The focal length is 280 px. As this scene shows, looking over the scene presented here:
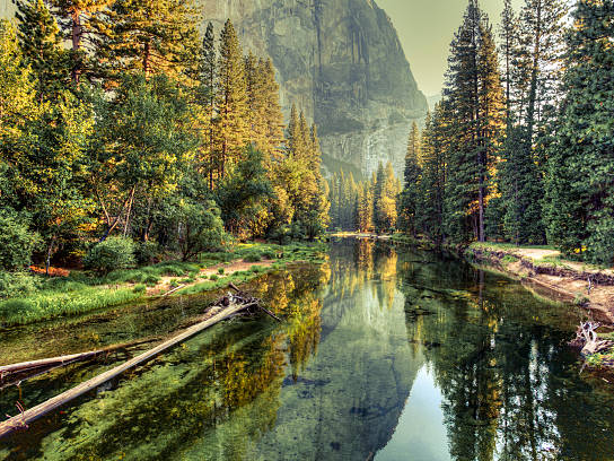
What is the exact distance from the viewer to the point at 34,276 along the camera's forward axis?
37.1 ft

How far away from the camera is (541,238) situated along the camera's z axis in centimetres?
2337

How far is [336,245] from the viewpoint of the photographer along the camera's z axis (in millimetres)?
48478

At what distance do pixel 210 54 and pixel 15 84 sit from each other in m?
24.0

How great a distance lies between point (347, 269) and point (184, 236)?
1307 centimetres

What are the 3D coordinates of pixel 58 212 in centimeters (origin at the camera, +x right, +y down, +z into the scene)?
(-1043, -74, 1212)

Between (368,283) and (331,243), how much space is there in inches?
1384

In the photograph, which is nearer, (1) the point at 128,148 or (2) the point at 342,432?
(2) the point at 342,432

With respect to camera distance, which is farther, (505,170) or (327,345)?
(505,170)

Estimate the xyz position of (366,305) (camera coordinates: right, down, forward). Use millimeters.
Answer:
(2852, 3558, 13044)

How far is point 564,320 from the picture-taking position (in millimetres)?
9648

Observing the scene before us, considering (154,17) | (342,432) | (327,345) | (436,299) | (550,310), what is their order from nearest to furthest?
(342,432), (327,345), (550,310), (436,299), (154,17)

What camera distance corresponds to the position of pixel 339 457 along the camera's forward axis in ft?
14.6

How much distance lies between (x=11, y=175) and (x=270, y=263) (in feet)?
52.5

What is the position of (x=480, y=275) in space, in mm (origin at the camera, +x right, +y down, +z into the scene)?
(12098, 3100, 18811)

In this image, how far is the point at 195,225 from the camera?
19858 mm

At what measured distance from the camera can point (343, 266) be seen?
2529 cm

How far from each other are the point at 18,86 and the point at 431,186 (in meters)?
45.5

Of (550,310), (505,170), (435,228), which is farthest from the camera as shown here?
(435,228)

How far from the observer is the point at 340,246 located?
46.2 m

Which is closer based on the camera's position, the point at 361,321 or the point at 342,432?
the point at 342,432

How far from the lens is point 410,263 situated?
25706 millimetres

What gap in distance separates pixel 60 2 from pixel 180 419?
24208 millimetres
